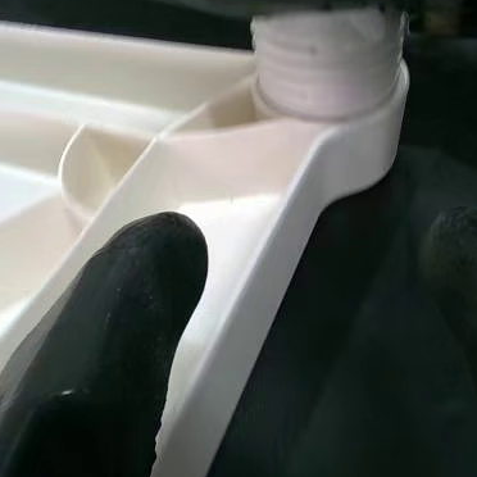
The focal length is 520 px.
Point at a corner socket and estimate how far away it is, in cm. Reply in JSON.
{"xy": [325, 77], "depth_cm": 13.8}
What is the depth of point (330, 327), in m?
0.14
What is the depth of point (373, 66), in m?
0.14
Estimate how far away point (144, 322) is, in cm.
7.0
